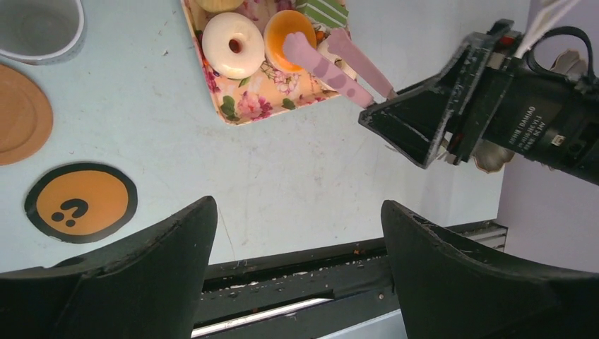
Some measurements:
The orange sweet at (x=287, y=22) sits 11 inches from the gripper's fingertips.
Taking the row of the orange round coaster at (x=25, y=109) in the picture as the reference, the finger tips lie below it.
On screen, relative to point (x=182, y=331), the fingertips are higher.
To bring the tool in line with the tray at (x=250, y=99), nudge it left.
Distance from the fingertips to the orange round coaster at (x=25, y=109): 11 inches.
